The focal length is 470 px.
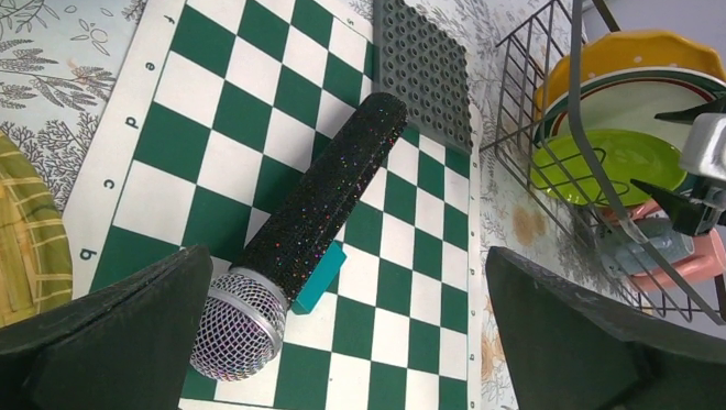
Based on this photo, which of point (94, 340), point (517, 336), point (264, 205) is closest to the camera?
point (94, 340)

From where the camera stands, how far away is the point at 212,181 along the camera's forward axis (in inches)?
10.77

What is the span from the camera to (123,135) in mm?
244

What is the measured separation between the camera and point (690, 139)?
32.7cm

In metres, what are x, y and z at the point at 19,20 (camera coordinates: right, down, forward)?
(-0.167, -0.090, 0.222)

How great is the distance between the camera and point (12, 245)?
187mm

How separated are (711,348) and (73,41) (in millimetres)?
282

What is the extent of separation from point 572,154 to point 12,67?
1.533 ft

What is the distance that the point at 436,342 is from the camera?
0.377m

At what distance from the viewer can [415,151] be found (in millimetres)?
418

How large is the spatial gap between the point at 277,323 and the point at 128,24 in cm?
18.7

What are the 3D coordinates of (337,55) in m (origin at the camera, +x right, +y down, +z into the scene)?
(-0.021, -0.120, 0.376)

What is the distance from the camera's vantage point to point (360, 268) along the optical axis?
0.338 meters

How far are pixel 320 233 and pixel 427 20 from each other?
289 mm

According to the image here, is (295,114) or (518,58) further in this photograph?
(518,58)

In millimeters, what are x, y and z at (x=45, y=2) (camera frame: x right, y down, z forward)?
(-161, -103, 232)

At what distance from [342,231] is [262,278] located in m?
0.109

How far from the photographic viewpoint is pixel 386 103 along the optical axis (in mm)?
348

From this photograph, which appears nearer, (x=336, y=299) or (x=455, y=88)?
(x=336, y=299)

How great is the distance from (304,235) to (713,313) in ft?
1.863

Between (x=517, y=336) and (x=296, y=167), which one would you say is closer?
(x=517, y=336)

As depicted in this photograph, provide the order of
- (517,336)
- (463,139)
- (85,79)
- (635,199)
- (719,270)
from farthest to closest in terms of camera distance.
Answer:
(719,270) > (635,199) > (463,139) > (85,79) > (517,336)

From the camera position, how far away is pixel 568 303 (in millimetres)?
95
